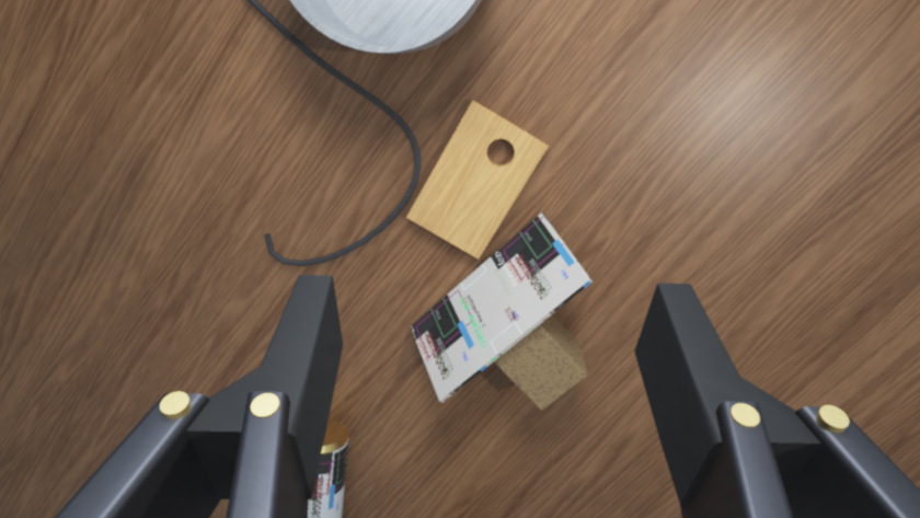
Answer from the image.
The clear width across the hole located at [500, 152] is 0.021 m.
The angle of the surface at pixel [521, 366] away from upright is 90 deg.
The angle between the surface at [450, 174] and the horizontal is 0 deg.
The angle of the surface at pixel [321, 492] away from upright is 62 deg.
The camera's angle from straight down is 17 deg.
